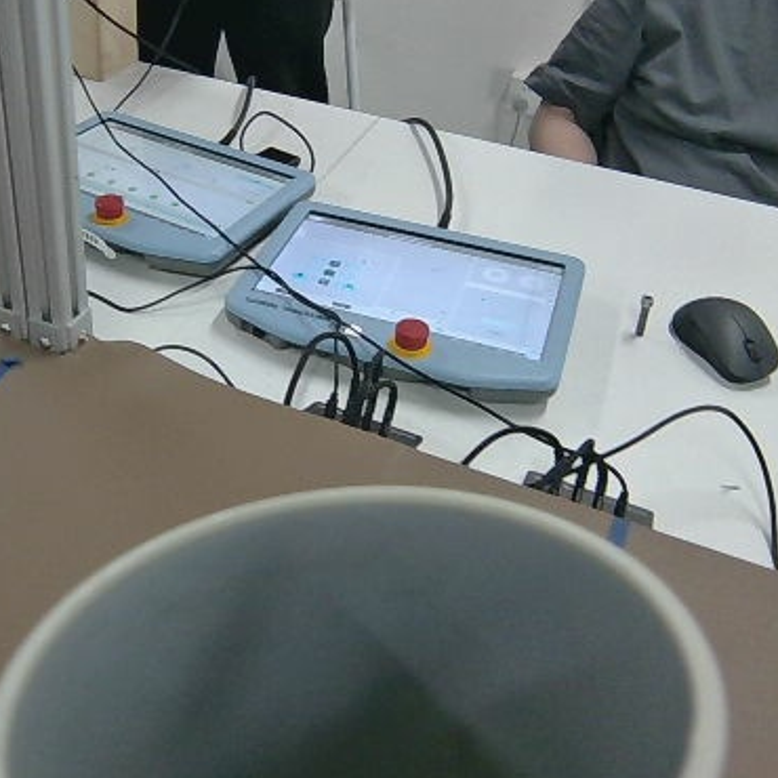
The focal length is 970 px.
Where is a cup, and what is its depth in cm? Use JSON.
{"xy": [343, 659], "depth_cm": 18.1}
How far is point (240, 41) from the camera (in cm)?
164.8
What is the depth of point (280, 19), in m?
1.61
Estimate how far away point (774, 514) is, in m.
0.72
